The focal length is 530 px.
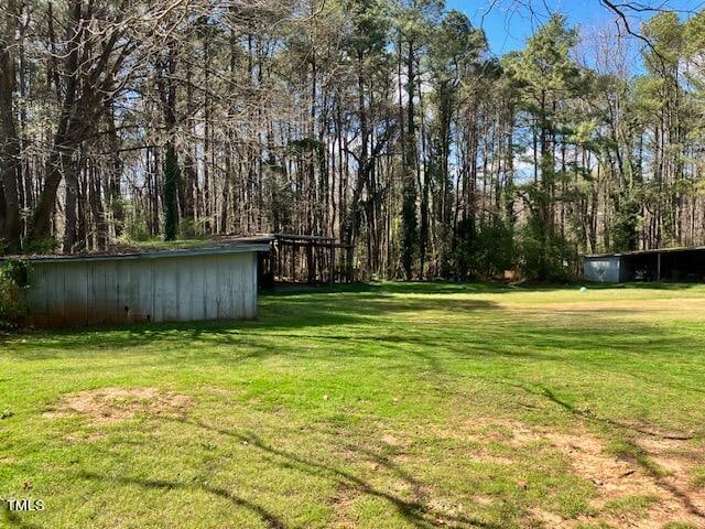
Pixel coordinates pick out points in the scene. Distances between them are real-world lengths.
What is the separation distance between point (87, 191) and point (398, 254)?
18621mm

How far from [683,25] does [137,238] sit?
25938mm

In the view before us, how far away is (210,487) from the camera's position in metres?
3.11

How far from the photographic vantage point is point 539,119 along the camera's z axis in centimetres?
3462

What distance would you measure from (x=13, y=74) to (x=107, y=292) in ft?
21.5

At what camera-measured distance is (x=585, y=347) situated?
26.5 feet

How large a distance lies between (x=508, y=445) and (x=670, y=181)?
37803 millimetres

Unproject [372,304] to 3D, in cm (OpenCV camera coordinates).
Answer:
(65, 128, 1692)

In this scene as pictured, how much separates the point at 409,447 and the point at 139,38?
5.79 m

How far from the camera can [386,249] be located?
119 feet

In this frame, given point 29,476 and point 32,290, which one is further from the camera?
point 32,290

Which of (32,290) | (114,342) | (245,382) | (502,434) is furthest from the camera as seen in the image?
(32,290)

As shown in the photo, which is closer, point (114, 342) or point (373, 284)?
point (114, 342)

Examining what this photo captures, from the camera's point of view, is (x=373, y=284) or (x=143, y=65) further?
(x=373, y=284)

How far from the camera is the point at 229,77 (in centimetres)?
1270

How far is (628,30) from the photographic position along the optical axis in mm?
3648

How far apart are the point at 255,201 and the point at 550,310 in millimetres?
18791

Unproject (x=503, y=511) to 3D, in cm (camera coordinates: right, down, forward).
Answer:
(84, 138, 296)

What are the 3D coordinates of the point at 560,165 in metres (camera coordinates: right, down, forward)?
(14.09, -6.69, 36.06)

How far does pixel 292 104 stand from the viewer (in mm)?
11664

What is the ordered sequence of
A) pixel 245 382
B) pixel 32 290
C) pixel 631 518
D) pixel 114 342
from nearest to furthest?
1. pixel 631 518
2. pixel 245 382
3. pixel 114 342
4. pixel 32 290

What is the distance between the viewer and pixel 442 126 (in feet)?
112

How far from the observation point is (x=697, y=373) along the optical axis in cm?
634
